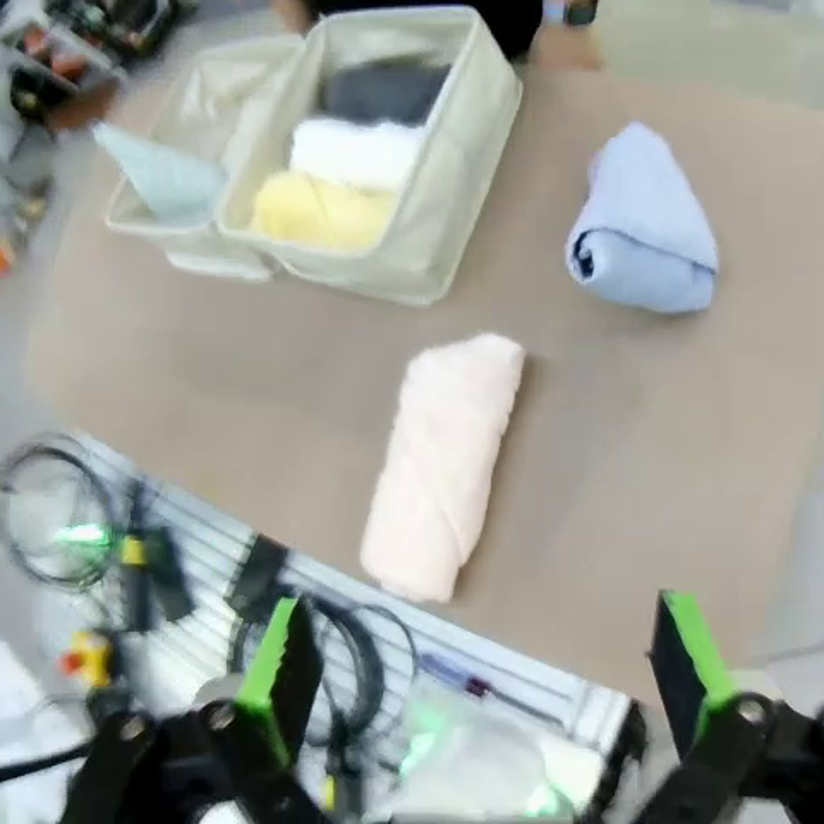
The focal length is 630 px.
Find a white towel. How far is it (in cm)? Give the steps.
Position in the image: (459, 390)
Opposite edges: (405, 596), (472, 338)
Apparent size = √((472 - 405)² + (596 - 338)²) = 267 px
Real size ≈ 22.7 cm
Depth = focal length × real size / apparent size = 630 × 22.7 / 267 = 53.6 cm
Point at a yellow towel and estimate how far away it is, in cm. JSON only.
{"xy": [306, 210], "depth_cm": 59.6}
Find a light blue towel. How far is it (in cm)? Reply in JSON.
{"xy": [641, 244], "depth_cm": 41.5}
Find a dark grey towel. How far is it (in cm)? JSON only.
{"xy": [375, 93], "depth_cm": 60.3}
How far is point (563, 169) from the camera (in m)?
0.60
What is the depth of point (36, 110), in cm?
258.9
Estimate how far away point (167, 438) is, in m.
0.72
